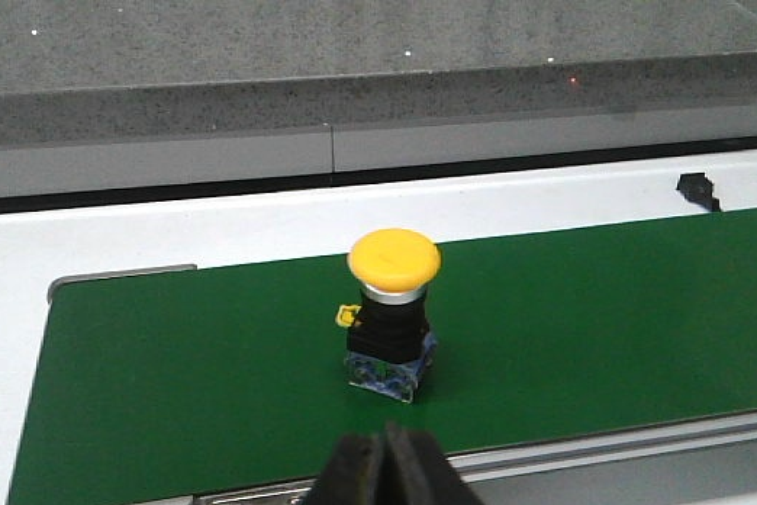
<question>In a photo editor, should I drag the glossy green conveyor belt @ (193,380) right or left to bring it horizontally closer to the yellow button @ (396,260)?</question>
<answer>Right.</answer>
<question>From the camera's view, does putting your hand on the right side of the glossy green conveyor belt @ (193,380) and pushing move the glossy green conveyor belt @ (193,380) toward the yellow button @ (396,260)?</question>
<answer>No.</answer>
